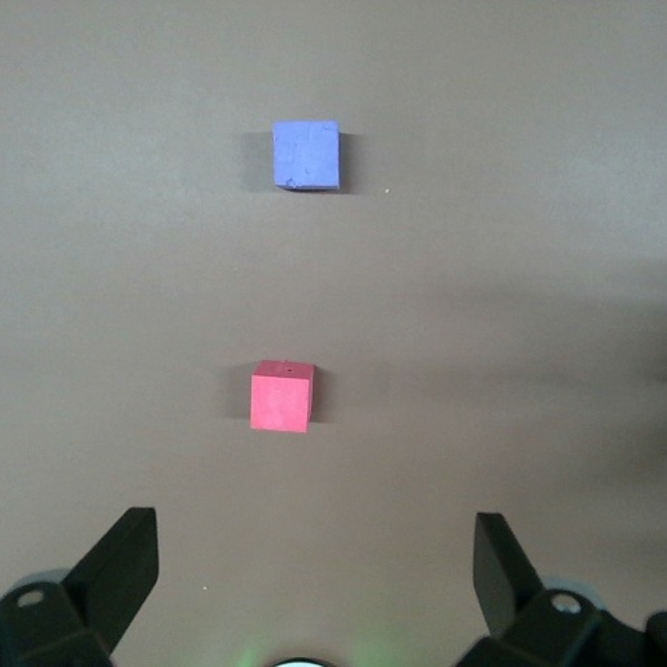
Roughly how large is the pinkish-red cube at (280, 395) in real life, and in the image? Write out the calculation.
Actual size ≈ 7.5 cm
Edges: (279, 429), (283, 361)
Apparent size = √((283 - 279)² + (429 - 361)²) = 68 px
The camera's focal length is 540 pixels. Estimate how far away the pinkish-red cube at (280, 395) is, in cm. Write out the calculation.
Depth = focal length · actual size / apparent size = 540 · 7.5 / 68 = 59.6 cm
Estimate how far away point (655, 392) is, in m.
0.618
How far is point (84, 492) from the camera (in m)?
0.651
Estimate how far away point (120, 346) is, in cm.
61.3
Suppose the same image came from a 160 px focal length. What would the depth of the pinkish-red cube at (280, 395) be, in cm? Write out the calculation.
Depth = focal length · actual size / apparent size = 160 · 7.5 / 68 = 17.6 cm
